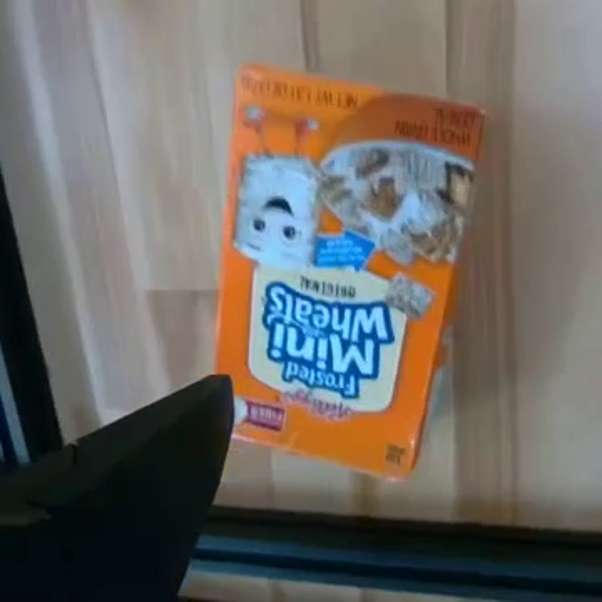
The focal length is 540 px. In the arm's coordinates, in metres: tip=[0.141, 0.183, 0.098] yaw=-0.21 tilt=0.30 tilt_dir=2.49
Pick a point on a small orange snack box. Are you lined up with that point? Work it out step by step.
Small orange snack box: pixel (353, 156)
Spot straight below the gripper: (478, 301)
Error right in the picture ≈ -0.032 m
Error up in the picture ≈ 0.050 m
Picture right, in the arm's axes = (cos(yaw), sin(yaw)) = (cos(-0.21), sin(-0.21)) = (0.978, -0.208)
Picture up, in the arm's axes = (-sin(yaw), cos(yaw)) = (0.208, 0.978)
Move = error right × picture right + error up × picture up = -0.032 × (0.978, -0.208) + 0.050 × (0.208, 0.978) = (-0.021, 0.056) m
Goal = tip + move = (0.141, 0.183) + (-0.021, 0.056) = (0.120, 0.239) m
Distance to move = √((-0.021)² + 0.056²) = 0.060 m
Lined up (within 0.02 m)? 0.060 ≥ 0.02, so no
